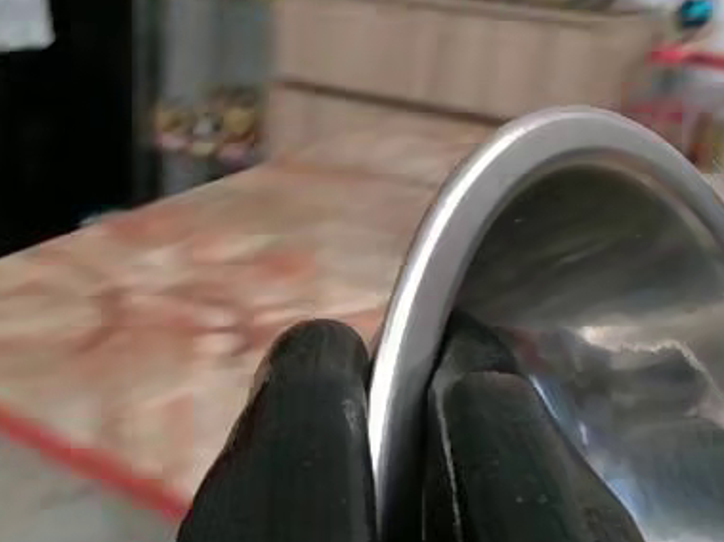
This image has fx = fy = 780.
What's the camera's distance to the point at (293, 187)? Answer in inches.
Answer: It's about 30.5 inches away.
How much further from the camera does the point at (41, 437) appear to be than the point at (591, 411)? Answer in inches.
Answer: 6.7 inches behind.
How far is the point at (176, 418) from where the picture was taken? Answer in inches.
Answer: Its depth is about 13.7 inches.
